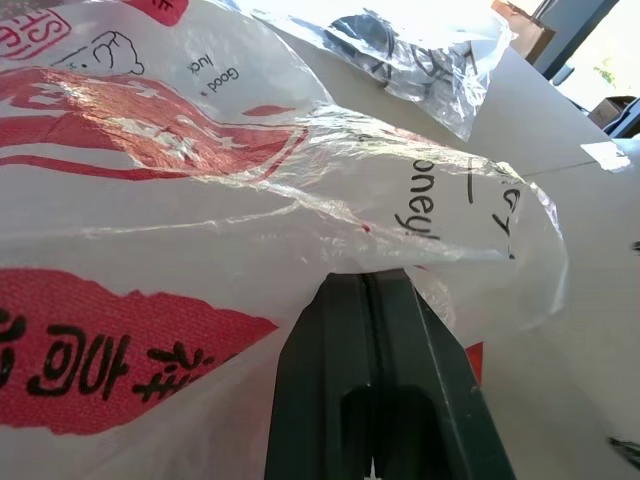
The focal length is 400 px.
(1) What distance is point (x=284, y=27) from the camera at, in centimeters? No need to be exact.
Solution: Maybe 47 centimeters.
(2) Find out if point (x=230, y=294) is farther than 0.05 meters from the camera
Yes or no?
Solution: Yes.
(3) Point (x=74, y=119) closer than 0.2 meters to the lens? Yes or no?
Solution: Yes.
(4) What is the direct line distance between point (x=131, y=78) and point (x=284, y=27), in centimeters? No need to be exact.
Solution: The distance is about 38 centimeters.
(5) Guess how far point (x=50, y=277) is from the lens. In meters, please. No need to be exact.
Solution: It's about 0.07 meters away.
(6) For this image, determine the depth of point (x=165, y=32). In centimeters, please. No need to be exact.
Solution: About 18 centimeters from the camera.
